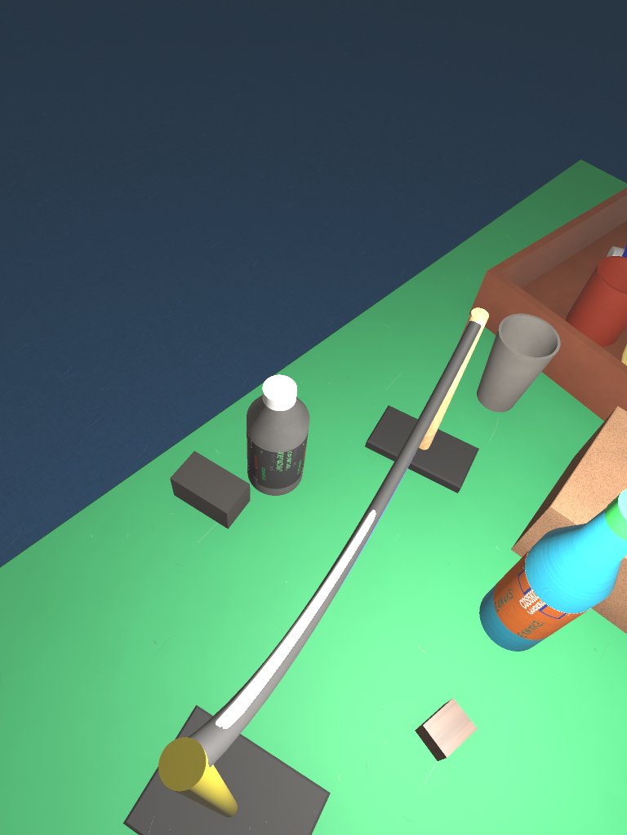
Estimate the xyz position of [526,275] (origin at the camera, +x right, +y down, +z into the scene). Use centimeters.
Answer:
(28.8, -19.3, 80.0)

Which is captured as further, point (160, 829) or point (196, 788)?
point (160, 829)

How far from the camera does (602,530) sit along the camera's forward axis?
38.6 cm

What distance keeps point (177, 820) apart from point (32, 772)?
122mm

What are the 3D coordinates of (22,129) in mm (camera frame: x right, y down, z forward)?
(-995, -986, 2017)

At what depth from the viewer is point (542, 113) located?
2.375 metres

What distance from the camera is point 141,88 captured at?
2235 millimetres

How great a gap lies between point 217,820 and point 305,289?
1.406m

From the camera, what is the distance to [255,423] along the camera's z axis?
0.529 meters

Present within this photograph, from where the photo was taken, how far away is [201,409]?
1409 mm

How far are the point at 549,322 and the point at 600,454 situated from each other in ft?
0.665

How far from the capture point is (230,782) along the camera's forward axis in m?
0.450

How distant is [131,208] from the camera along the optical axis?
1821mm

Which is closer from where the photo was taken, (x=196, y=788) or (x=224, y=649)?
(x=196, y=788)

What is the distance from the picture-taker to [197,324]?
5.141 feet

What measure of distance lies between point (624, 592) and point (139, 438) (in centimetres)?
107.3

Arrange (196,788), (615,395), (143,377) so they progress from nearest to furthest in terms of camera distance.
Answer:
(196,788) < (615,395) < (143,377)
